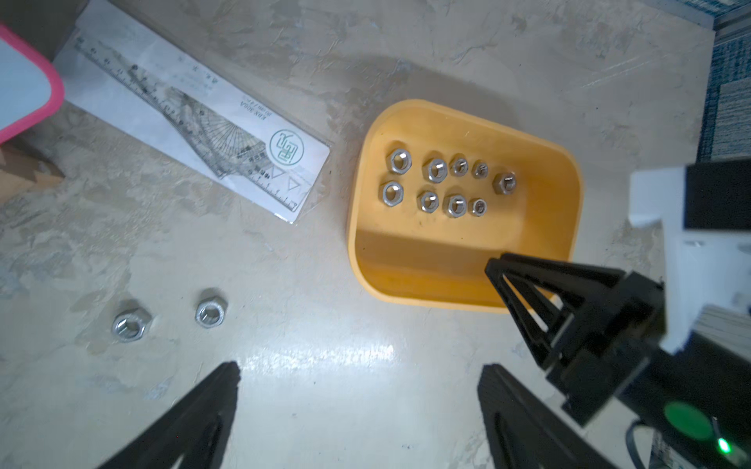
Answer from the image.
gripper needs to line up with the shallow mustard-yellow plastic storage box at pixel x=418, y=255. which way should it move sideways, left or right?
Right
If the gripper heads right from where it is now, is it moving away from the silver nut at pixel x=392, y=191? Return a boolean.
False
